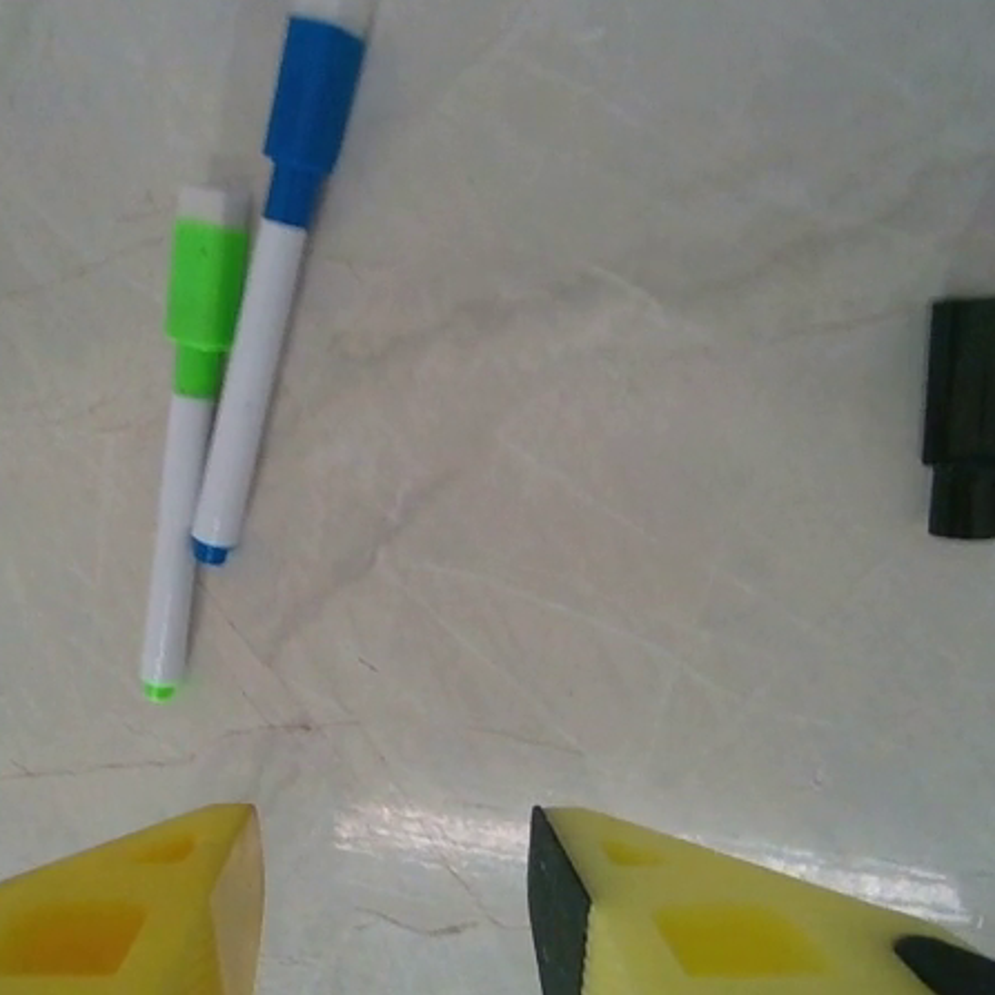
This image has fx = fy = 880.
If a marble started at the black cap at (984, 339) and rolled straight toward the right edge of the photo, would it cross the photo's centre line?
no
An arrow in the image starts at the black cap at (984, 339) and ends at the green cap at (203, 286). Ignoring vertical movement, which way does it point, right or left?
left
